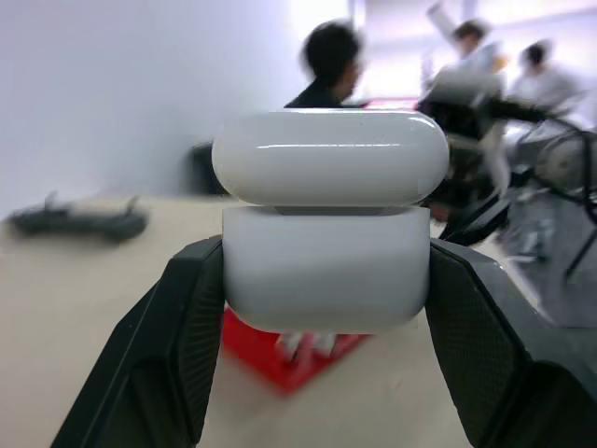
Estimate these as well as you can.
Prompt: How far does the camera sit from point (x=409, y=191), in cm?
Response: 8.3 cm, roughly.

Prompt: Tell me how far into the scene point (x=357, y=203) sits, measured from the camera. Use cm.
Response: It's about 8.5 cm away.

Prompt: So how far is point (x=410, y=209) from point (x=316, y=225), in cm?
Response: Somewhere around 2.3 cm.

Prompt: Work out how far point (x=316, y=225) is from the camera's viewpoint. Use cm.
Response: That's 8.6 cm.

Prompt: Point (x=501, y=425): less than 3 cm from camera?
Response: nope

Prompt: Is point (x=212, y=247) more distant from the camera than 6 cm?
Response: yep

